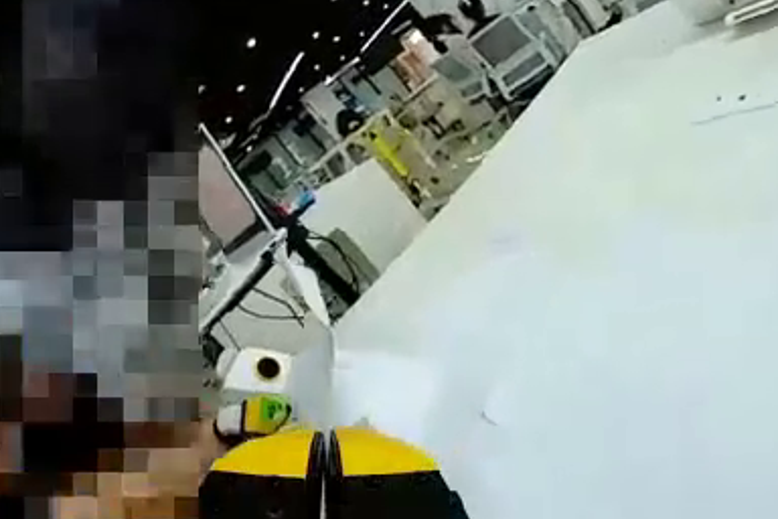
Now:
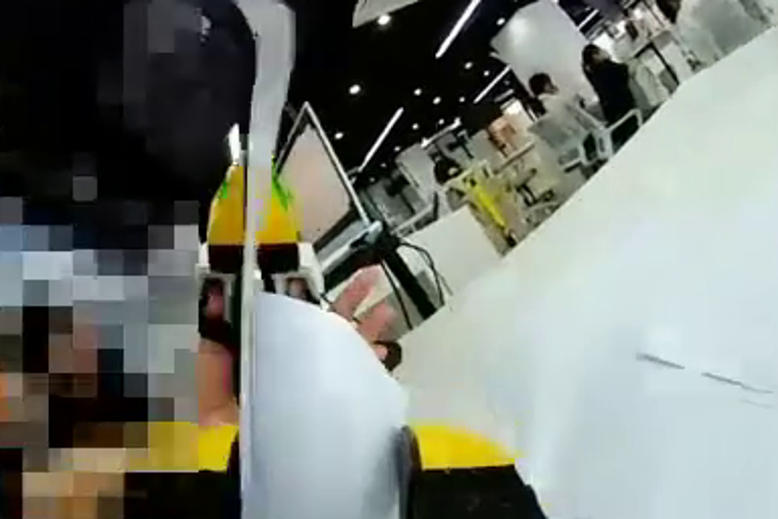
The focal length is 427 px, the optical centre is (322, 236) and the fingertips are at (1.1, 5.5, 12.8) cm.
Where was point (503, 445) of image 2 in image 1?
[426, 450]
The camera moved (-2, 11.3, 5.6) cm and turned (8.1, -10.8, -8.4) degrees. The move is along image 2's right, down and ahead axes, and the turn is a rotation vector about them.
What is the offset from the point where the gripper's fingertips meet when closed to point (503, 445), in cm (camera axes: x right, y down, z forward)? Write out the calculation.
In image 1: (426, 450)
Lens distortion: too large to triangulate
Depth: about 18.4 cm
Right of the camera: about 9.2 cm
Down from the camera: about 10.6 cm
Offset = (right, down, depth) - fingertips = (9.2, 10.6, 18.4) - (1.1, 5.5, 12.8) = (8.1, 5.1, 5.6) cm
Is that point where the fingertips would close? no
